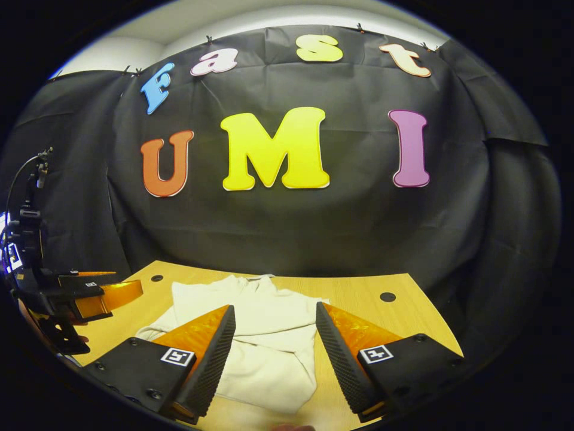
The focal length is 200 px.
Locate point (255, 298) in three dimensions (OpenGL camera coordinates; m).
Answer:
(-0.092, -0.277, -0.510)

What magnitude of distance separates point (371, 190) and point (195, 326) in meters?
0.624

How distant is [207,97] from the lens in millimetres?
598

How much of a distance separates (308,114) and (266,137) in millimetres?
170

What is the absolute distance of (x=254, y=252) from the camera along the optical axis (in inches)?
27.62

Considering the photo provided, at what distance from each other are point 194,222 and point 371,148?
2.415ft

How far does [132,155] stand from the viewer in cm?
68.0

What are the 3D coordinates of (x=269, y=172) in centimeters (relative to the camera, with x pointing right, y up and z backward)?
(-5.7, 16.4, -62.0)

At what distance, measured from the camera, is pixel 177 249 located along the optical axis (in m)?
0.762

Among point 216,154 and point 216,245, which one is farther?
point 216,245

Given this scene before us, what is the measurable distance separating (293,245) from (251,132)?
476 millimetres

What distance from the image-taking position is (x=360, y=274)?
0.665m

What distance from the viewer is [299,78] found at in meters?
0.538

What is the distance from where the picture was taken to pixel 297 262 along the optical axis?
686mm

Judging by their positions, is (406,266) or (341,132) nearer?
(341,132)

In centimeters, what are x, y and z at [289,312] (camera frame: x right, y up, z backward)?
(1.0, -28.2, -43.6)

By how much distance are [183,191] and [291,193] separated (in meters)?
0.441

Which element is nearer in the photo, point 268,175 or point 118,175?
point 268,175

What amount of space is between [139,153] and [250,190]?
63.9 cm

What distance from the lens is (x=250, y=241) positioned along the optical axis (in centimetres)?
69.3

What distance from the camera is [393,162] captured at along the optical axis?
556mm
